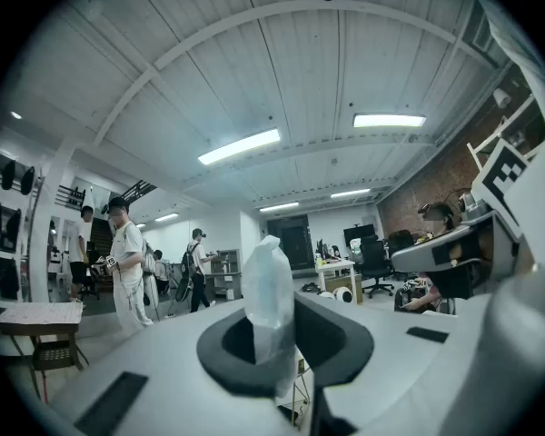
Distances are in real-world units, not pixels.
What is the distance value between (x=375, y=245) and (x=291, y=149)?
8.509 feet

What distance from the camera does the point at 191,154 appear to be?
2131mm

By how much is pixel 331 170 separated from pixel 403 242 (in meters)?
2.338

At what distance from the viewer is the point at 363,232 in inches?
179.39

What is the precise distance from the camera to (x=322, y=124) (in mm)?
1819

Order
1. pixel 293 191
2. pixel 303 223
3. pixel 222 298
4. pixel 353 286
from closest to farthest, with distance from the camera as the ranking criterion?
pixel 353 286, pixel 222 298, pixel 293 191, pixel 303 223

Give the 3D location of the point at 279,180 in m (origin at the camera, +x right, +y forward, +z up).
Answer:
(0.167, 3.357, 0.944)

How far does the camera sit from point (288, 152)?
2.308m

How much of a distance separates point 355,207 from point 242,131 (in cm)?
492.0

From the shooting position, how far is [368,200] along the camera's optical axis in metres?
4.683

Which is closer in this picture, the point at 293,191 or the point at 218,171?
the point at 218,171

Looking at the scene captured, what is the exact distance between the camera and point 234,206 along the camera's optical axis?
3778mm

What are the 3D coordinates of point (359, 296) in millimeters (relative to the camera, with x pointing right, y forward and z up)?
(1463, 1872, -1330)

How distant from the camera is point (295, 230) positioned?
5445mm

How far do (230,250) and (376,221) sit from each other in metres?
5.365

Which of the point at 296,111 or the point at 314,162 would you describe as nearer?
the point at 296,111

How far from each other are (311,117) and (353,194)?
3.590 m

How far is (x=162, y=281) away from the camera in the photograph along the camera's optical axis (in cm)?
270.7

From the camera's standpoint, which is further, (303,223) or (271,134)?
(303,223)

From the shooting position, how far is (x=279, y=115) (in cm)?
165.3

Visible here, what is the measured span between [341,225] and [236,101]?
196.46 inches

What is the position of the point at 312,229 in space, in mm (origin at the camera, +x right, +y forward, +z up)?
(1515, 5110, -434)

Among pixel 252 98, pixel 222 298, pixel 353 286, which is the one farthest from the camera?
pixel 222 298
